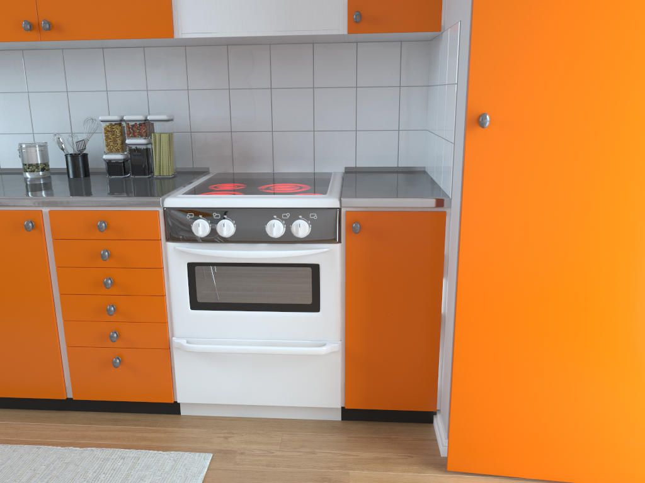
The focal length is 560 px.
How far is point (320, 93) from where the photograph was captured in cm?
244

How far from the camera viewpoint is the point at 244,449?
1947 mm

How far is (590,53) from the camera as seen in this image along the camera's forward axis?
4.72ft

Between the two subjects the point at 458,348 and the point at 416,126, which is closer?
the point at 458,348

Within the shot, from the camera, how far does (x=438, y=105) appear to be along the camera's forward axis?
211 cm

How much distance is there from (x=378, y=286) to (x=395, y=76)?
3.24 ft

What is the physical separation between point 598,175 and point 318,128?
126 centimetres

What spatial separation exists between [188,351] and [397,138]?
1267 millimetres

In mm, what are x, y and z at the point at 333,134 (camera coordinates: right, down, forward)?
(123, -450, 2482)

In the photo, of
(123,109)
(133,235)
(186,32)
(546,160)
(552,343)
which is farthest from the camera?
(123,109)

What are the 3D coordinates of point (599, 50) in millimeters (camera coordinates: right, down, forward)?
(754, -475, 1434)

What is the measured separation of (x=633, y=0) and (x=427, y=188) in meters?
0.84

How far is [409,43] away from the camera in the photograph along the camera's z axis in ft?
7.75

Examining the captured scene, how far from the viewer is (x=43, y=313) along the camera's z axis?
2.07 metres

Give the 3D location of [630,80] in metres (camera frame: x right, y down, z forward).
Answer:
(0.84, -0.40, 1.44)

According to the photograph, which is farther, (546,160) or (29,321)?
(29,321)

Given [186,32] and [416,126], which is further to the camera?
[416,126]

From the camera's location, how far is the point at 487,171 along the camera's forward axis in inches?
61.2

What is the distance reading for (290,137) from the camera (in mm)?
2500

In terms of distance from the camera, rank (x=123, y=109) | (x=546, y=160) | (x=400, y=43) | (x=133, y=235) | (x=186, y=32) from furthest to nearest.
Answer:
(x=123, y=109) → (x=400, y=43) → (x=186, y=32) → (x=133, y=235) → (x=546, y=160)

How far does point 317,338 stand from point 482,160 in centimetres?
86

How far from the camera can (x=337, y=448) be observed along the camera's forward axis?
6.39 ft

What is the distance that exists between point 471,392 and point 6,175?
2.15 metres
